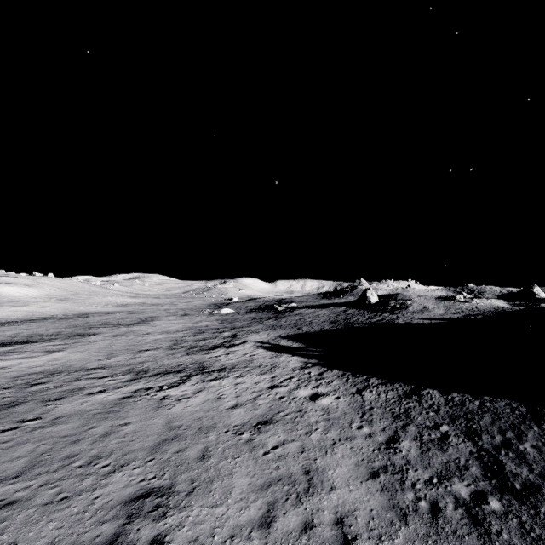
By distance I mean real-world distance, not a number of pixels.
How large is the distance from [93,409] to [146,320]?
129 feet

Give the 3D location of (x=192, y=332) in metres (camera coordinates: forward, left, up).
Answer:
(39.78, 11.62, -8.76)

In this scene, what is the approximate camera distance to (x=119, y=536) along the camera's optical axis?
24.0 ft

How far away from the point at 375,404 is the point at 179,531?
465 inches

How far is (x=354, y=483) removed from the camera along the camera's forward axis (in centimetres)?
954

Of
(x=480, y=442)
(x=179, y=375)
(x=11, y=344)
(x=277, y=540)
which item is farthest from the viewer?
(x=11, y=344)

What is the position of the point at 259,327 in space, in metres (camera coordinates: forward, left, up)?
(44.41, 2.15, -8.95)

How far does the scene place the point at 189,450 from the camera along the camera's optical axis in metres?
11.2

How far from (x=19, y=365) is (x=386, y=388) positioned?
27.7 m

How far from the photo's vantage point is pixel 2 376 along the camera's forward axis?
18.9m

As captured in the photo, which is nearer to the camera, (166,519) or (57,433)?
(166,519)

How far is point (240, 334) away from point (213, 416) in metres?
24.8

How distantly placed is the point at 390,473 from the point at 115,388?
16260mm

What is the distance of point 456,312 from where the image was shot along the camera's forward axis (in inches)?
1704

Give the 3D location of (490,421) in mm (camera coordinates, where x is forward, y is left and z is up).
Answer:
(13172, -10517, -7224)

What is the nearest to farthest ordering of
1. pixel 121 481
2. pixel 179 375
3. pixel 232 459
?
pixel 121 481 < pixel 232 459 < pixel 179 375

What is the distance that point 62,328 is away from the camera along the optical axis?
3950cm

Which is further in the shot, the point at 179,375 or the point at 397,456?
the point at 179,375

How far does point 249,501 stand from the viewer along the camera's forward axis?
8.66 meters

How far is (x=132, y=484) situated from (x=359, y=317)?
1643 inches

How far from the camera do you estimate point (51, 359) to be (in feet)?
77.0

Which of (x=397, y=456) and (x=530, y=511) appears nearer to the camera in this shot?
(x=530, y=511)

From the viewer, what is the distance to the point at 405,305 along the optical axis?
50.6m
